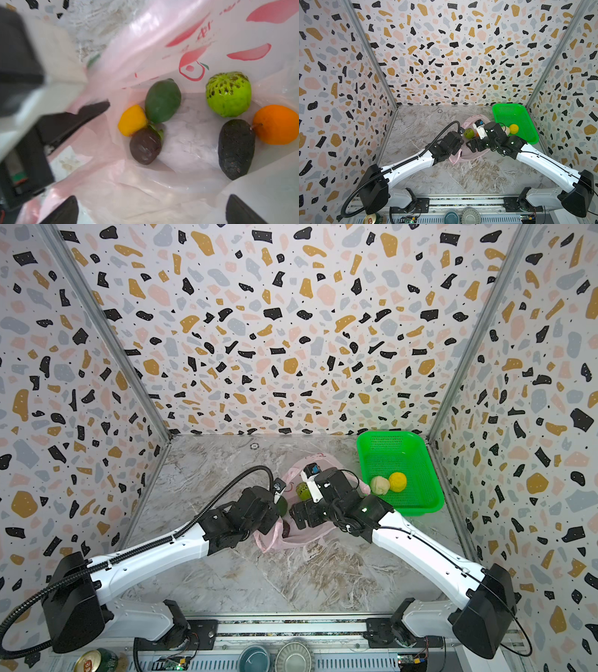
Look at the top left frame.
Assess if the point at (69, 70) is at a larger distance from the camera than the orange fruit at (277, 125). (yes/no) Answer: No
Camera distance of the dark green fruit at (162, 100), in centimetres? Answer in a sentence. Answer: Relative to the camera, the dark green fruit at (162, 100) sits at a depth of 28.1 centimetres.
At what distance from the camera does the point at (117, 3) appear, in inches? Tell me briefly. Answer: The point at (117, 3) is at a depth of 19.2 inches.
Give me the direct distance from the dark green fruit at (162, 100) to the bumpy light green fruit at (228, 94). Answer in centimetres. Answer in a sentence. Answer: The Euclidean distance from the dark green fruit at (162, 100) to the bumpy light green fruit at (228, 94) measures 10.9 centimetres.
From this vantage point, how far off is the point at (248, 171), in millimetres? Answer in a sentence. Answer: The distance between the lens and the point at (248, 171) is 256 millimetres.
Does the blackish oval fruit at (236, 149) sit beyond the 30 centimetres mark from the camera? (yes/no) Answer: No
